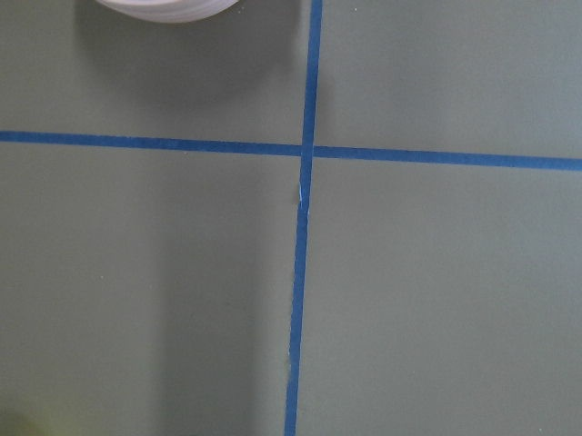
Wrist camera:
<question>how far is it the surface at (132, 367) to the surface at (326, 421)
Report lengths in m. A rough figure will do.</question>
<answer>0.18 m</answer>
<question>Distance from camera to the surface at (132, 367): does it exceed 0.2 m? Write 1 for yes and 0 for no.</question>
<answer>1</answer>
<question>How far apart are the surface at (25, 144) and the surface at (223, 47) in real space, point to point, in m? A rough figure will do.</question>
<answer>0.20 m</answer>
<question>i need the depth for the surface at (568, 408)
Report lengths in m. A rough figure will do.</question>
<answer>0.36 m</answer>
<question>Give me the range from the camera to the surface at (326, 421). Report lengths in m. A rough figure will do.</question>
<answer>0.37 m</answer>
<question>Determine whether the surface at (247, 109) is located at a distance greater than 0.7 m from the camera. Write 1 for yes and 0 for no.</question>
<answer>0</answer>
<question>So how far away from us is the surface at (223, 47) in this picture, in m? A rough figure will do.</question>
<answer>0.38 m</answer>
